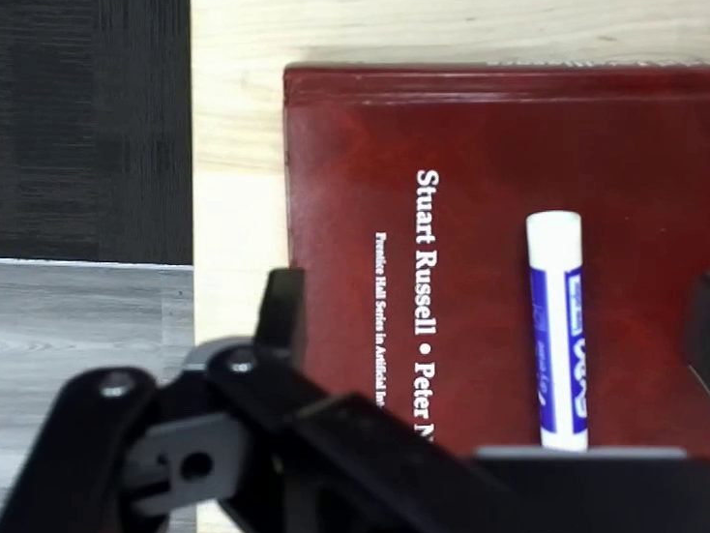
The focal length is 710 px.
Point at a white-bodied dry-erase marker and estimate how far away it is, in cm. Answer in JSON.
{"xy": [552, 226], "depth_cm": 25.1}
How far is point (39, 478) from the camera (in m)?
0.088
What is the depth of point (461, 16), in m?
0.286
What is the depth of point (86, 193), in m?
1.194
